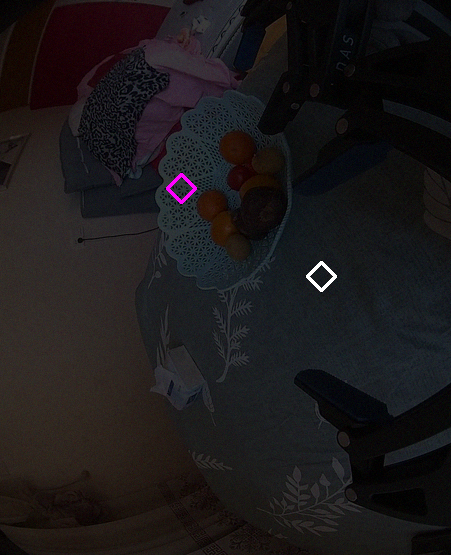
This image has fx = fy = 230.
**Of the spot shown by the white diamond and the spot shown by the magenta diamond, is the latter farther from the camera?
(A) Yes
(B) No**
A

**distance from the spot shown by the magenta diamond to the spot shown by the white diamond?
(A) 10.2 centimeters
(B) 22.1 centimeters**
B

